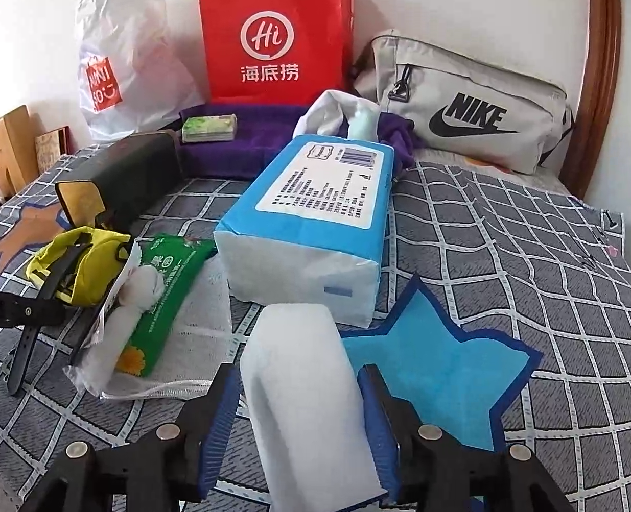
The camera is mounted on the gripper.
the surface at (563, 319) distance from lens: 185 millimeters
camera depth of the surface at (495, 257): 219 millimeters
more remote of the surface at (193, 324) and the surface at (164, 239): The surface at (164, 239)
